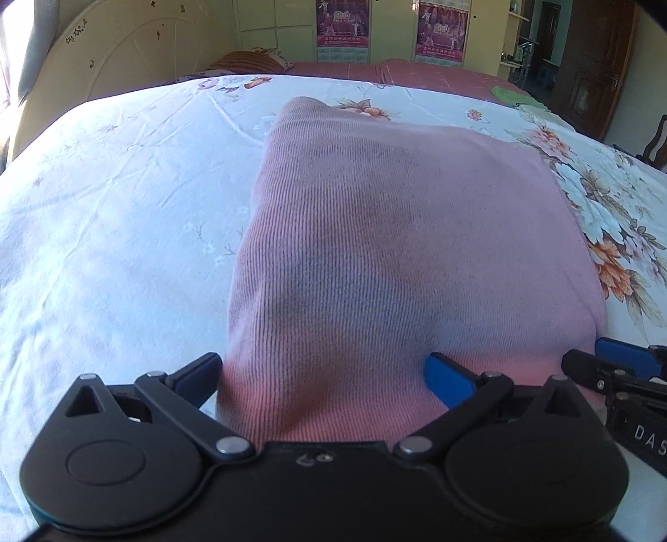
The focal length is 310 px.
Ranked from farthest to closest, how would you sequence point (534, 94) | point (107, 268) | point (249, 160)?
point (534, 94)
point (249, 160)
point (107, 268)

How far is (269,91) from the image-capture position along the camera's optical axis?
372 mm

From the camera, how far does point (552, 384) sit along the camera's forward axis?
7.6 centimetres

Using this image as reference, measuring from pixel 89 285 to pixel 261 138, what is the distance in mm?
219

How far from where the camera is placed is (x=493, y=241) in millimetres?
164

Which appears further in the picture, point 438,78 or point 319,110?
point 438,78

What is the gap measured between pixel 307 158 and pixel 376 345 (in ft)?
0.389

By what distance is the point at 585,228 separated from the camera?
8.95 inches

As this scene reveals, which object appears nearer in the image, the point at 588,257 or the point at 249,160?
the point at 588,257

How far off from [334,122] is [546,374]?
0.731 ft

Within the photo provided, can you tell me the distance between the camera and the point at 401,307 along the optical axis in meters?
0.136

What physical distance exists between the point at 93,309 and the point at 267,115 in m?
0.284

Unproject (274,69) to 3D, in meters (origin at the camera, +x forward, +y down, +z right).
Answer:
(1.330, -1.112, -0.264)

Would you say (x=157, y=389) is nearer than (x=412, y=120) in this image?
Yes

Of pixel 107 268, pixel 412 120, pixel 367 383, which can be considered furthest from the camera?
pixel 412 120

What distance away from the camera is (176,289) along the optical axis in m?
0.183

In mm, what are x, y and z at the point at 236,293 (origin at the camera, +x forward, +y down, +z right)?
(140, 5, -41)

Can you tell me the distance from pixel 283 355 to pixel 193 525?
8.3cm

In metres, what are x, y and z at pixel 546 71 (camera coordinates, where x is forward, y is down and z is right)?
(2.978, -3.244, 3.381)

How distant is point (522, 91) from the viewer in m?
1.422

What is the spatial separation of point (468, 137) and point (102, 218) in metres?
0.333

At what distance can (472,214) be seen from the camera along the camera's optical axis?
0.568 ft

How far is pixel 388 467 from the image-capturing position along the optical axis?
5.3cm
